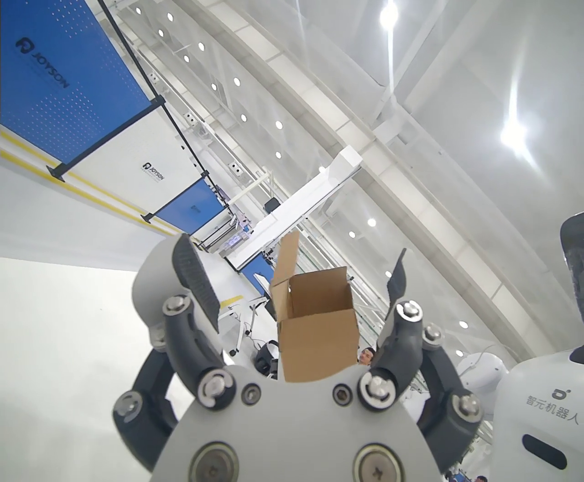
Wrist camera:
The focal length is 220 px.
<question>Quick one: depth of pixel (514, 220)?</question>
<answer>The distance between the lens and pixel (514, 220) is 11.9 ft.</answer>
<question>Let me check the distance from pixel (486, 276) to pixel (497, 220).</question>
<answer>The Euclidean distance from pixel (486, 276) to pixel (497, 220) measures 4.6 ft.</answer>
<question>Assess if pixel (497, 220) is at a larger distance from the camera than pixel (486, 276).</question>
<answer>no</answer>
